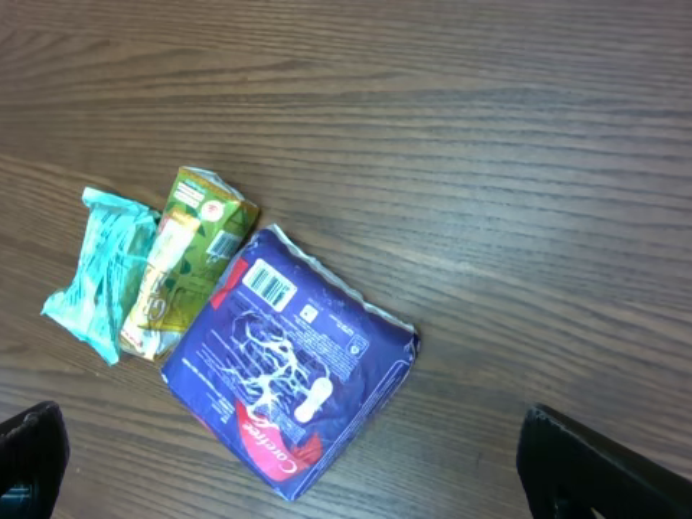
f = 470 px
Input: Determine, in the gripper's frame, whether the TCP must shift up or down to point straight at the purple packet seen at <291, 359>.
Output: down
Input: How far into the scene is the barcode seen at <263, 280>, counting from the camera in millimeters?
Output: around 292 mm
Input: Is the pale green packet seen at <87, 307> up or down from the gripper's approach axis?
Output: down
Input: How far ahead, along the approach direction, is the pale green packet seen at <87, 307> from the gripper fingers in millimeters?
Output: around 236 mm
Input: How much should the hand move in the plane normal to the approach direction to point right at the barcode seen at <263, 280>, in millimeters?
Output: left 18 mm / down 63 mm
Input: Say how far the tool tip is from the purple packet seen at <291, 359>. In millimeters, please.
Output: around 186 mm
